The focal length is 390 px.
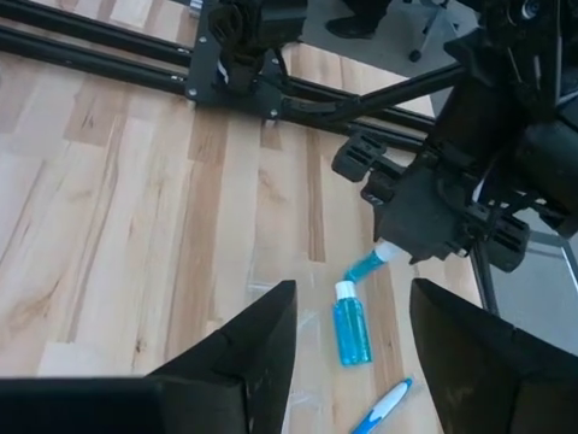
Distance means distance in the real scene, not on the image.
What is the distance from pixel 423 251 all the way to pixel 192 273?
0.781ft

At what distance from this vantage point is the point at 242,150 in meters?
0.514

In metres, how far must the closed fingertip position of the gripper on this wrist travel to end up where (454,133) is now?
0.213

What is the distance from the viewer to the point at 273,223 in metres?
0.473

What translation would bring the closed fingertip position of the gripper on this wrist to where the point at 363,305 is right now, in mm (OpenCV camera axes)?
(68, 84, 344)

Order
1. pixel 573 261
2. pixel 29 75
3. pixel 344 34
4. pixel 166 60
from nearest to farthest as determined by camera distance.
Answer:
1. pixel 29 75
2. pixel 166 60
3. pixel 573 261
4. pixel 344 34

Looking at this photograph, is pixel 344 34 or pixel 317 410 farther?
pixel 344 34

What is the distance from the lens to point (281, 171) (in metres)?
0.516

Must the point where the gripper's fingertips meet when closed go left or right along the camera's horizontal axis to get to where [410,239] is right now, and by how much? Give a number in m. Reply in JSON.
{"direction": "right", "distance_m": 0.074}

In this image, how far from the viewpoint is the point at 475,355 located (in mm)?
68

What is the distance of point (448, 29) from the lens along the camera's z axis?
2.549m

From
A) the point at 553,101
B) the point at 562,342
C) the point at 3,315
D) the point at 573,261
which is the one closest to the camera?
the point at 553,101

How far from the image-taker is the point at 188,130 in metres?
0.503

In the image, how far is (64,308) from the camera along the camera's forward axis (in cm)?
36.3

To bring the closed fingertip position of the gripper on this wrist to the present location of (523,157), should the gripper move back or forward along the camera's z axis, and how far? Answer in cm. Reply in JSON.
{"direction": "forward", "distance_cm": 13.6}

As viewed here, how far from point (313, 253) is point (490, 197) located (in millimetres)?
227

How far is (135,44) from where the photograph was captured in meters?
0.524

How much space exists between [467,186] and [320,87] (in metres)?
0.364

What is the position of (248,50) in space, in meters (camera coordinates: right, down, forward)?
(-0.046, -0.196, 0.463)

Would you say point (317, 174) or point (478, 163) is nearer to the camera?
point (478, 163)

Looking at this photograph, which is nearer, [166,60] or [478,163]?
[478,163]

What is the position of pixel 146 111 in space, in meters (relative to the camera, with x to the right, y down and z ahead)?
(-0.175, -0.130, 0.498)

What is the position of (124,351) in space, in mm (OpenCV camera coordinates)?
(-146, 120, 359)

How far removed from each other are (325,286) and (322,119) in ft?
0.811

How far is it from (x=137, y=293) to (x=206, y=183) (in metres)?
0.149

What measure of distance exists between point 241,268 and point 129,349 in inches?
5.19

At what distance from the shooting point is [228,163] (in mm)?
496
